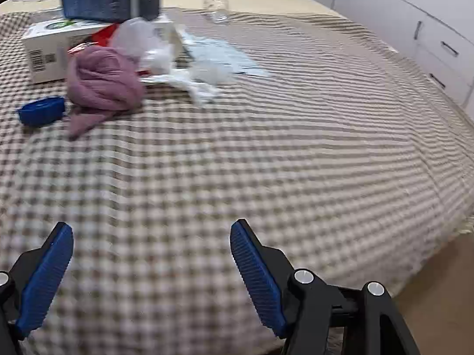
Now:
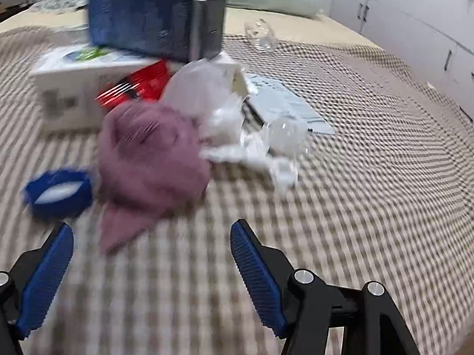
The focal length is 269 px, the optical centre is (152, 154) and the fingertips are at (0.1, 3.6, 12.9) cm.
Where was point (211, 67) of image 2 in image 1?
[145, 23]
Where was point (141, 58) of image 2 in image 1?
[100, 23]
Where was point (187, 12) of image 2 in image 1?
out of view
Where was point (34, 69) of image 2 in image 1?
[22, 39]
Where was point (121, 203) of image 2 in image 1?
[83, 109]
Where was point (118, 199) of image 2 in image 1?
[80, 107]
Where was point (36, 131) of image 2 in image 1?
[25, 84]
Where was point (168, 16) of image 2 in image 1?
out of view
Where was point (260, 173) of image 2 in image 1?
[184, 91]
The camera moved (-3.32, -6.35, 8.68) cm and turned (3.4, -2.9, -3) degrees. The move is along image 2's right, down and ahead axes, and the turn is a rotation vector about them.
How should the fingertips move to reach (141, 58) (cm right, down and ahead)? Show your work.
Match in image 1: (100, 23)
Lens distortion: too large to triangulate
Depth ≈ 23.7 cm
Right of the camera ≈ -1.0 cm
Down from the camera ≈ -8.9 cm
From the fingertips = (right, down, depth) − fingertips = (-1.0, -8.9, 23.7) − (0.1, 3.6, 12.9) = (-1.1, -12.5, 10.8) cm
Would closing now pinch that exact spot? no
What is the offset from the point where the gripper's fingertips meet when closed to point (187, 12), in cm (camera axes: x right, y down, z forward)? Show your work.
Match in image 1: out of view, so can't triangulate
Depth ≈ 19.7 cm
Right of the camera ≈ 2.9 cm
Down from the camera ≈ -11.6 cm
From the fingertips = (right, down, depth) − fingertips = (2.9, -11.6, 19.7) − (0.1, 3.6, 12.9) = (2.8, -15.2, 6.8) cm
Would closing now pinch that exact spot? no
